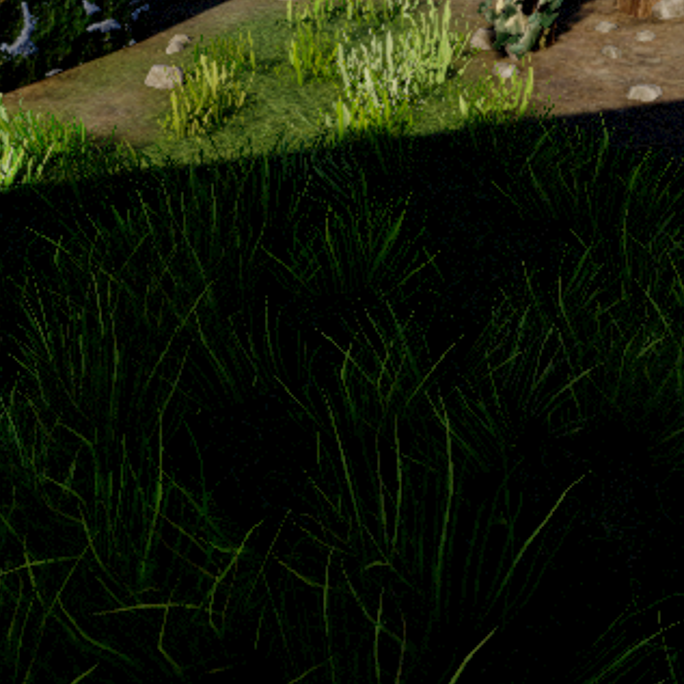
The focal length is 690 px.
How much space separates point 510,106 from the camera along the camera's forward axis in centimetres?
470

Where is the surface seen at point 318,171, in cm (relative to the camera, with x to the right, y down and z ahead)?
(-14, -104, 396)

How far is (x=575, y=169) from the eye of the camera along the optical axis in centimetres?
393

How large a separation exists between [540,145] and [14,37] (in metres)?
4.38

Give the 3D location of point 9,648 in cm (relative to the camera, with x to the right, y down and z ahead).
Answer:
(-88, 78, 194)

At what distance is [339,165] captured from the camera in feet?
14.5

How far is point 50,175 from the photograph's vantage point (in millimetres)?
4100

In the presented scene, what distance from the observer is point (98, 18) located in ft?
19.7

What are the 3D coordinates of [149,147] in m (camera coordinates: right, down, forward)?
(-1.35, -1.40, 4.65)

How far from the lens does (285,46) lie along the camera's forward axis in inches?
249

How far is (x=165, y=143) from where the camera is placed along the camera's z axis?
4706mm

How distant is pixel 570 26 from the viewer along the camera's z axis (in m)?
6.49

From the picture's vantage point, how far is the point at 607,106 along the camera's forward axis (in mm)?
5047
